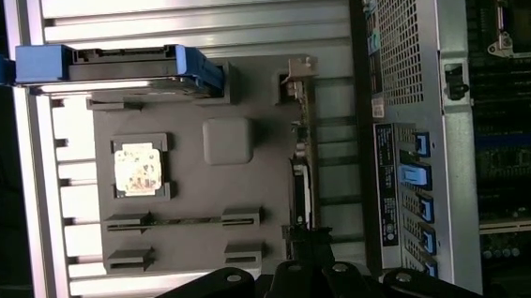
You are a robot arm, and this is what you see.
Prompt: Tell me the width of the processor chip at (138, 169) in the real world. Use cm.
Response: 4.4 cm

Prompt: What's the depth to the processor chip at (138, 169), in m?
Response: 0.347 m

